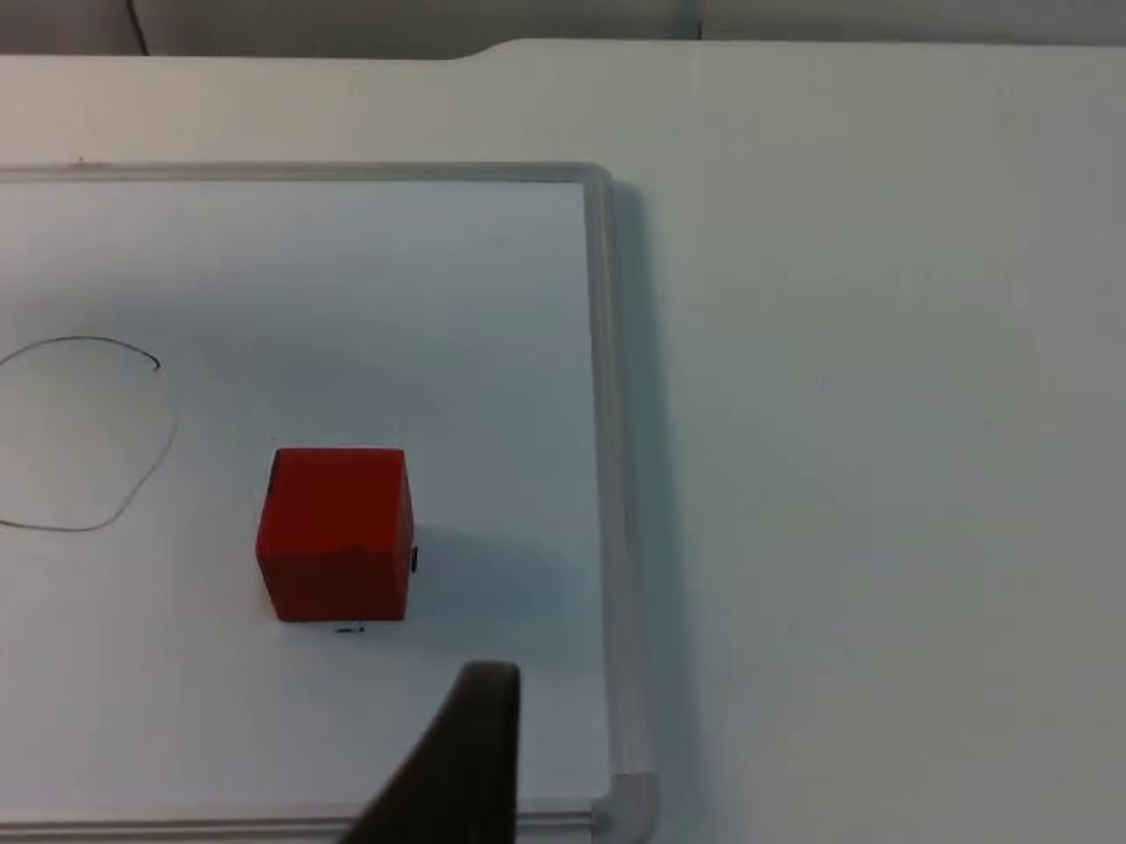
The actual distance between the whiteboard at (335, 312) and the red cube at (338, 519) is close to 18 centimeters.
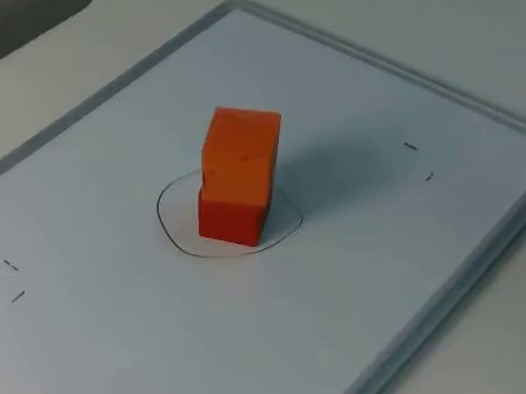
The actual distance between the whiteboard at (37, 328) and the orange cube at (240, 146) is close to 21 centimeters.
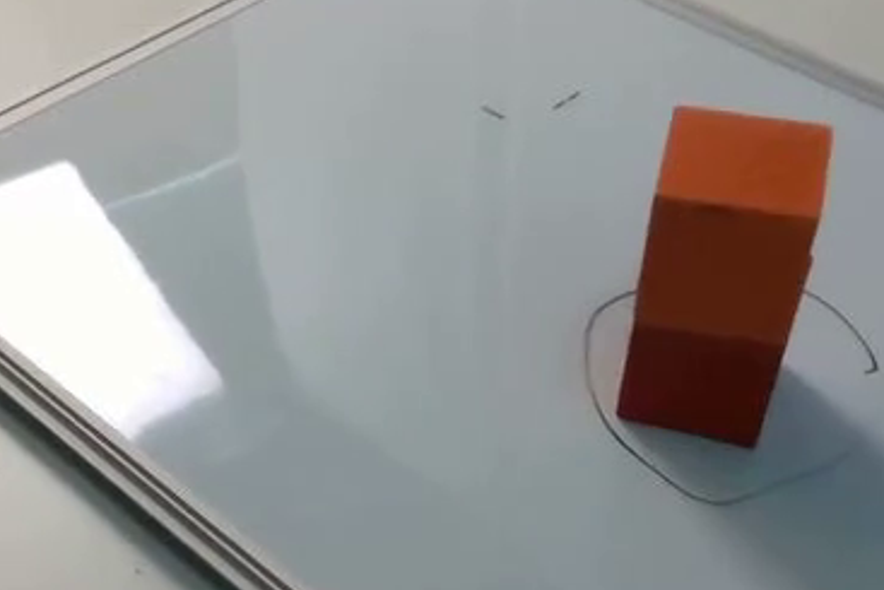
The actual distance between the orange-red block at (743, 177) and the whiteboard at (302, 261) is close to 20 centimeters.
